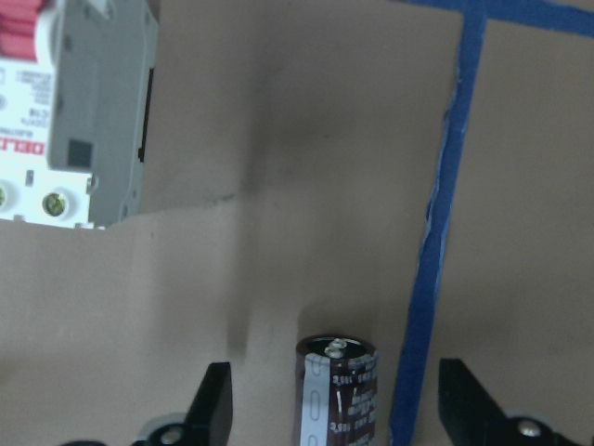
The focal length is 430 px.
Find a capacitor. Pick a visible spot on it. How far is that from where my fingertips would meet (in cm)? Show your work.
Where the fingertips would meet: at (332, 378), depth ≈ 16.0 cm
Capacitor: at (337, 366), depth ≈ 14.5 cm
Forward = object depth - fingertip depth = 14.5 - 16.0 = -1.5 cm
Right of the fingertips ≈ 0.0 cm
Down from the fingertips ≈ -1.0 cm
Total distance = sqrt(forward^2 + right^2 + down^2) = sqrt((-1.5)^2 + 0.0^2 + (-1.0)^2) = 1.8 cm
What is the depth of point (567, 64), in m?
0.168
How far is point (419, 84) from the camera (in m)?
0.166
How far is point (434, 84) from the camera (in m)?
0.166
